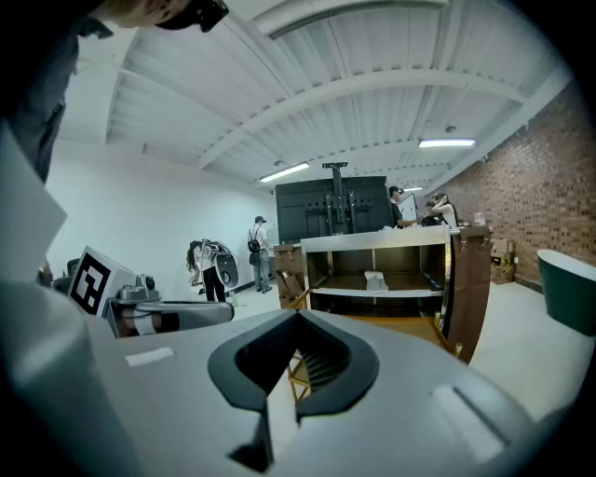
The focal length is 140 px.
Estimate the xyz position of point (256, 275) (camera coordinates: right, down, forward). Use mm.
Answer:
(-953, 813, 3001)

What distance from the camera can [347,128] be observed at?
2061mm

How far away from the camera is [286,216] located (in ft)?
4.585

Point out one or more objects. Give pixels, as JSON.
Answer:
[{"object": "slipper", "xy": [374, 280]}]

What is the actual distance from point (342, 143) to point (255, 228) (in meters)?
2.605

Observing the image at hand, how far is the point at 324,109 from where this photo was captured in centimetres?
163.5

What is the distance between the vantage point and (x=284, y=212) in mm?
1400

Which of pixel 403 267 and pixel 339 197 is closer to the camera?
pixel 403 267

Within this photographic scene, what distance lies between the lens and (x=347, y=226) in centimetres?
130.6

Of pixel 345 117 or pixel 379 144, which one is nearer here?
pixel 345 117

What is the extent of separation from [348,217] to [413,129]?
2728mm

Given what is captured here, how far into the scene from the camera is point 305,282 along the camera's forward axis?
2.686ft

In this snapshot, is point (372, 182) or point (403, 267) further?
point (372, 182)

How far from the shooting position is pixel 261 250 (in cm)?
297.1

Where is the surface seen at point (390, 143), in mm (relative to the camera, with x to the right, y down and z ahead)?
(2012, -2116, 2437)

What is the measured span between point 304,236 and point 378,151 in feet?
9.407

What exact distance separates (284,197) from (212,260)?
116.9 centimetres

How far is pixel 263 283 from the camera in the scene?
9.679 ft
